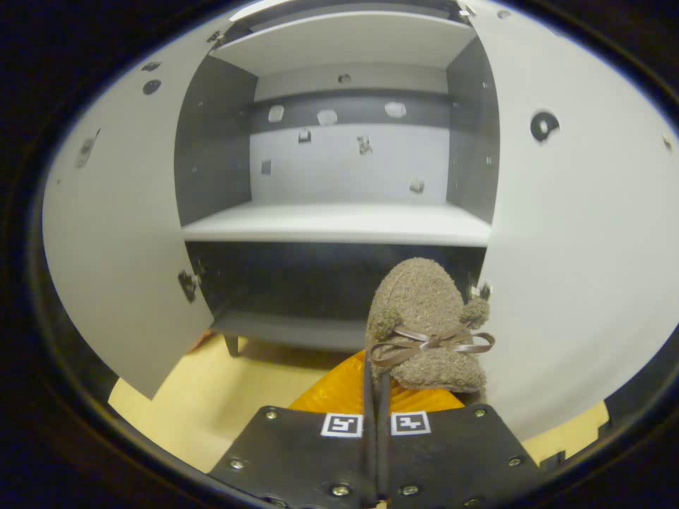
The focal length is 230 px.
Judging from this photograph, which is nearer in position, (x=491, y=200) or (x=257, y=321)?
(x=491, y=200)

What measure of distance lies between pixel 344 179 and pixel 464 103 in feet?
1.090

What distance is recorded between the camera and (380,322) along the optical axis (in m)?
0.127

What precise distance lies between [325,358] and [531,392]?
0.381 metres

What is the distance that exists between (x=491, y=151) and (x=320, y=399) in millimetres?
367

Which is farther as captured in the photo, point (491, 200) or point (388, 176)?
point (388, 176)

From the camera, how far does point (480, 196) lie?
30.0cm

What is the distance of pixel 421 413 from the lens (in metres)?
0.062

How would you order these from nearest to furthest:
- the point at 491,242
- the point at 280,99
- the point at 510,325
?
the point at 510,325, the point at 491,242, the point at 280,99

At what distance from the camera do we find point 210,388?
0.330 meters

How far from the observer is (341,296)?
17.35 inches

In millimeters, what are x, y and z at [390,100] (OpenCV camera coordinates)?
(99, -405, 401)

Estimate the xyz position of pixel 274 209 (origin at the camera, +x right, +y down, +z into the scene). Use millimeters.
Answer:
(-129, -98, 424)

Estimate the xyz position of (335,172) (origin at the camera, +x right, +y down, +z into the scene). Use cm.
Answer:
(-1.4, -21.5, 50.1)

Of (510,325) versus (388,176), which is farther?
(388,176)

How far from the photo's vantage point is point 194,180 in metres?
0.334

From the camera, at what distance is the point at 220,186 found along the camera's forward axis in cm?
41.7

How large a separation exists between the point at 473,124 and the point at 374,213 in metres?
0.264

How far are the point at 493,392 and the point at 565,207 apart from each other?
0.261m

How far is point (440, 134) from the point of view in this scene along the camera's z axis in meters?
0.418

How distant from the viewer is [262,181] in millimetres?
533

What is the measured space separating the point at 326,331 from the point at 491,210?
0.330m

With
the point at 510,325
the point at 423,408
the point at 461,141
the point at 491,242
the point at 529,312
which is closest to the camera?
the point at 423,408
